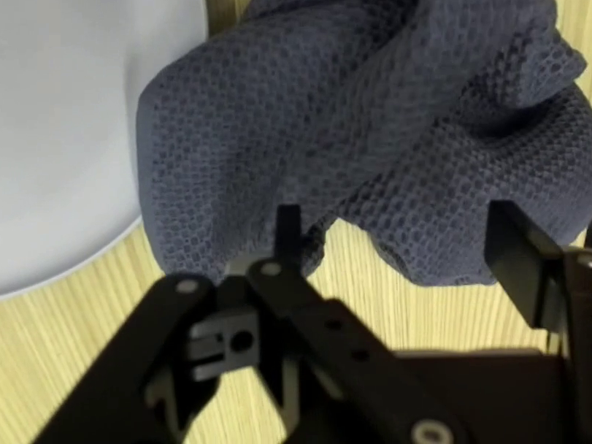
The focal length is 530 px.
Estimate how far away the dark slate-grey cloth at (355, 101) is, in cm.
21.8
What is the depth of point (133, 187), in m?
0.260
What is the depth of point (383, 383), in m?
0.078
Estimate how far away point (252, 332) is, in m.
0.113
